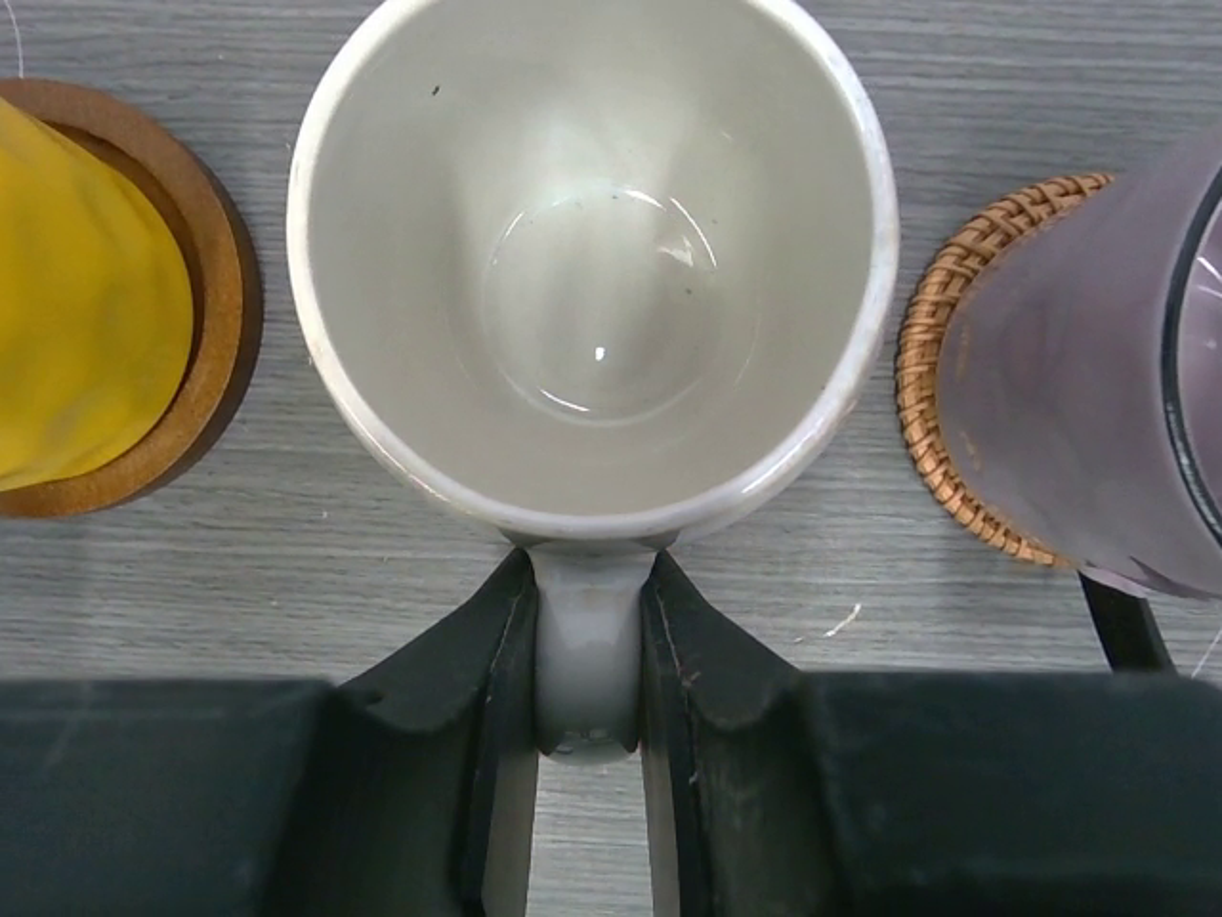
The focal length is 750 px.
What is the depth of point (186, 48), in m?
0.194
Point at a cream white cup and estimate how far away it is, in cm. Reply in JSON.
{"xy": [596, 228], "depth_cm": 16.0}
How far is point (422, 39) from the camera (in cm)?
10.5
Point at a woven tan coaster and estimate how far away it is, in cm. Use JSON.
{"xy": [1028, 209], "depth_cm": 18.3}
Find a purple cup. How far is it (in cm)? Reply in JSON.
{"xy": [1079, 363], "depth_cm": 11.8}
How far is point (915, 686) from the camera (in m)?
0.035
